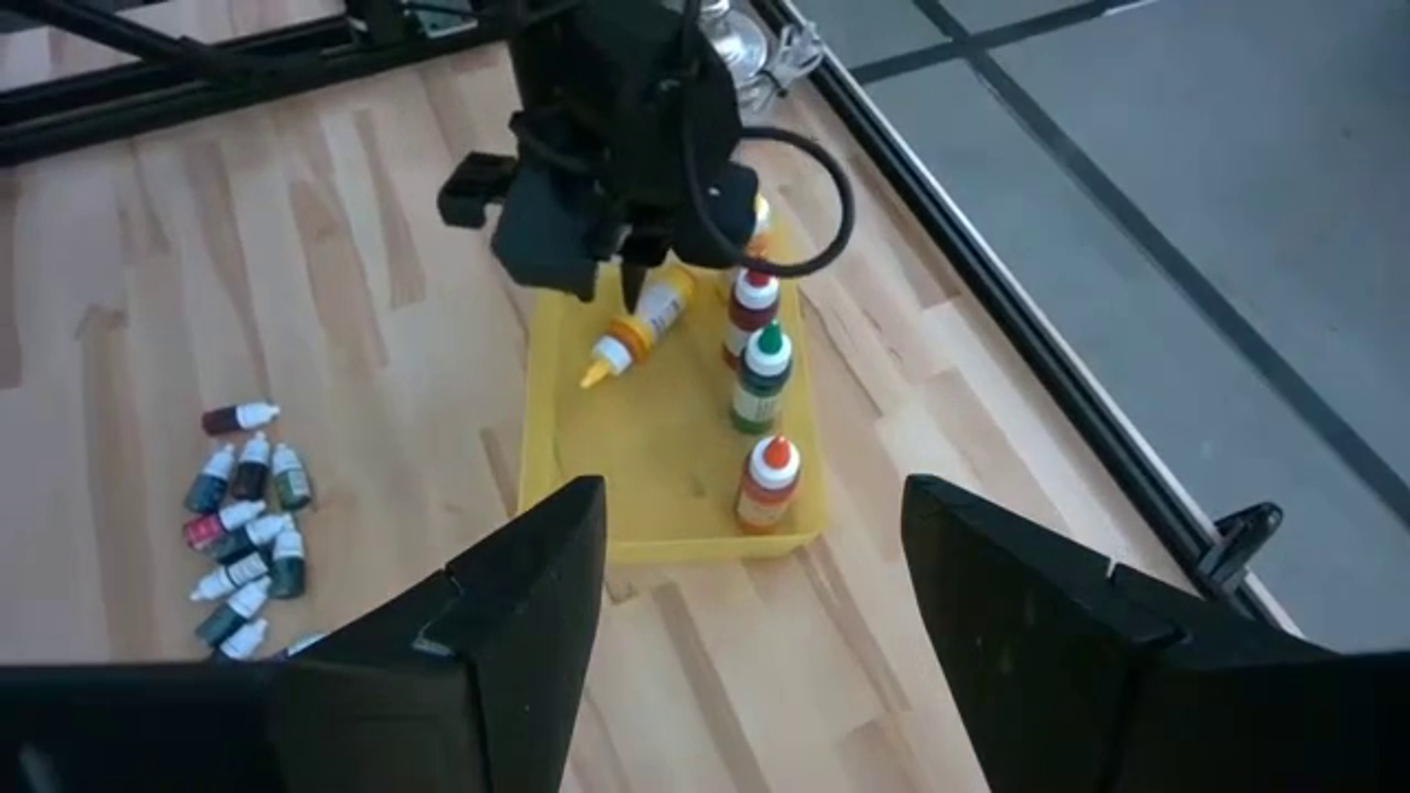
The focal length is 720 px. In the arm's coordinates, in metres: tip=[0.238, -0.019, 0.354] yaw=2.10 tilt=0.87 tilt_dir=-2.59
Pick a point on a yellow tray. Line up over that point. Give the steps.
Yellow tray: at (640, 476)
Where the gripper would land: (733, 717)
Offset right in the image ≈ -0.064 m
Offset up in the image ≈ 0.154 m
Image right, in the arm's axes = (cos(yaw), sin(yaw)) = (cos(2.10), sin(2.10)) = (-0.505, 0.863)
Image up, in the arm's axes = (-sin(yaw), cos(yaw)) = (-0.863, -0.505)
Move = offset right × image right + offset up × image up = -0.064 × (-0.505, 0.863) + 0.154 × (-0.863, -0.505) = (-0.101, -0.133) m
New position = tip + move = (0.238, -0.019) + (-0.101, -0.133) = (0.137, -0.152) m
Distance to move = √((-0.101)² + (-0.133)²) = 0.167 m
Lined up already (within 0.02 m)? 0.167 ≥ 0.02, so no
